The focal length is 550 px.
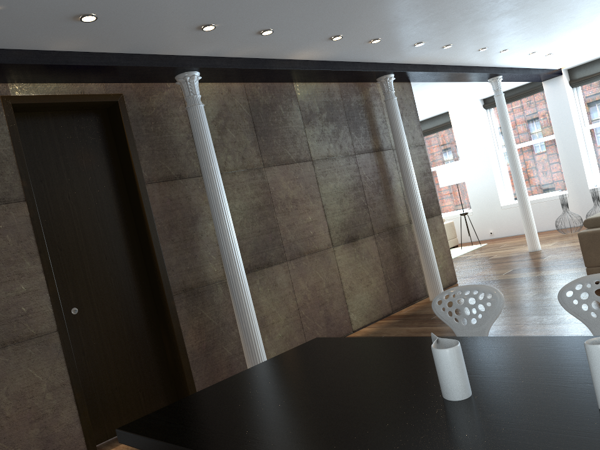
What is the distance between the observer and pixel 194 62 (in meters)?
4.84

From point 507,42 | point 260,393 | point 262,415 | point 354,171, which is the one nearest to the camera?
point 262,415

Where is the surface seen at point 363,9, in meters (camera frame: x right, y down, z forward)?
(0.54, -1.83, 4.70)

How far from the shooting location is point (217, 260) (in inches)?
205

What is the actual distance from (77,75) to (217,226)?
1.67 meters

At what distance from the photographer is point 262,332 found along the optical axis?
542cm

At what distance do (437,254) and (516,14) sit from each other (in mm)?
3162

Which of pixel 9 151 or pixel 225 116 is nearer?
pixel 9 151

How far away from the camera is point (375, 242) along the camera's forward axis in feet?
22.2

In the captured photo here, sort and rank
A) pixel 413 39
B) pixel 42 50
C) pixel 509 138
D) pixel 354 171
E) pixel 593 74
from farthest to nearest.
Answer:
pixel 593 74
pixel 509 138
pixel 354 171
pixel 413 39
pixel 42 50

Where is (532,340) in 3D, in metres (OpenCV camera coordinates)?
(0.89, 0.44, 2.12)

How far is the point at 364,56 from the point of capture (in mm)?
6216

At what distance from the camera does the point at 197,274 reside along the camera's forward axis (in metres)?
5.04

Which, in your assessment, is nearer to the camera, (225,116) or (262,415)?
(262,415)

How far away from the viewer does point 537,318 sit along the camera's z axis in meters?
5.08

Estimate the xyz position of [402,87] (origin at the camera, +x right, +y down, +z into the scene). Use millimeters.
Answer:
(1417, -1890, 7652)

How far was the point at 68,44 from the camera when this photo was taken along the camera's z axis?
3.97 meters

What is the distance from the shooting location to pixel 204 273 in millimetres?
5086

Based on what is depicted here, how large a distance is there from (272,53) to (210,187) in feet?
4.79

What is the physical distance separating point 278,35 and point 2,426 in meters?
3.72

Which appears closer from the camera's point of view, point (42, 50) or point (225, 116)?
point (42, 50)

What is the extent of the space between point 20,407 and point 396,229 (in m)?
4.67

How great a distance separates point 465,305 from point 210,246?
2.83 m
